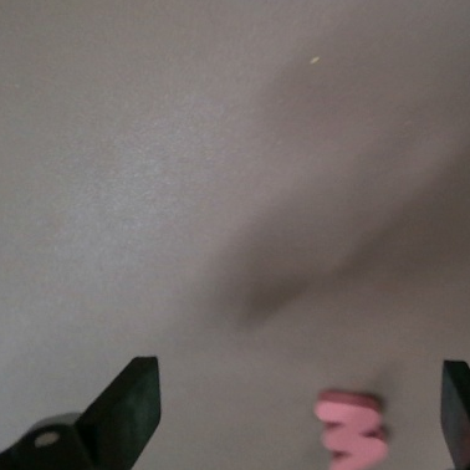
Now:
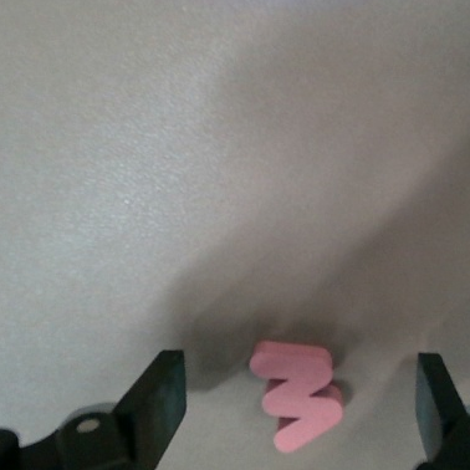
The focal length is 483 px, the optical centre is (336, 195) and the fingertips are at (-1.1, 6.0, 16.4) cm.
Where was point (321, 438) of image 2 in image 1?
out of view
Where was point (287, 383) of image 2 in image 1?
[342, 426]
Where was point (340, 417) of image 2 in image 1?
[385, 453]
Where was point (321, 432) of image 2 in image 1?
[369, 465]
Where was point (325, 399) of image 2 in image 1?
[372, 439]
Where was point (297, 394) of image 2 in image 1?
[349, 434]
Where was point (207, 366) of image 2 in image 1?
[276, 409]
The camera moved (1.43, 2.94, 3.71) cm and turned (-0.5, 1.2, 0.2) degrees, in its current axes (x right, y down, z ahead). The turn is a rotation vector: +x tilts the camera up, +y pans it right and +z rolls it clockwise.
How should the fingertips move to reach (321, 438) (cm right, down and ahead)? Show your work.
Same point in image 1: out of view, so can't triangulate
Estimated depth ≈ 16.2 cm
Right of the camera = (x − centre x) × depth / focal length = (321 − 336) × 16.2 / 483 = -0.5 cm
Down from the camera = (y − centre y) × depth / focal length = (438 − 195) × 16.2 / 483 = 8.2 cm
From the fingertips = (right, down, depth) − fingertips = (-0.5, 8.2, 16.2) − (-1.1, 6.0, 16.4) = (0.6, 2.2, -0.2) cm
Between the fingers? no
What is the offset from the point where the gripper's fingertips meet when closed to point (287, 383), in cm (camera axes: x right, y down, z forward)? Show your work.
Same point in image 1: (342, 426)
Lens distortion: small
Without the rotation = (342, 426) rotated by (0.5, -1.2, -0.2) degrees = (333, 421)
Disparity in x = 333 − 287 = 46 px
Pixels from centre = 333 − 336 = -3 px
Depth = (focal length × move right − pixels from centre × move ahead) / disparity = (483 × 1.43 − (-3) × 3.71) / 46 = (690.69 − (-11.13)) / 46 = 701.82 / 46 = 15.3 cm
Right of the camera = (x − centre x) × depth / focal length = (287 − 336) × 15.3 / 483 = -1.6 cm
Down from the camera = (y − centre y) × depth / focal length = (383 − 195) × 15.3 / 483 = 6.0 cm
From the fingertips = (right, down, depth) − fingertips = (-1.6, 6.0, 15.3) − (-1.1, 6.0, 16.4) = (-0.5, 0.0, -1.1) cm
Between the fingers? yes
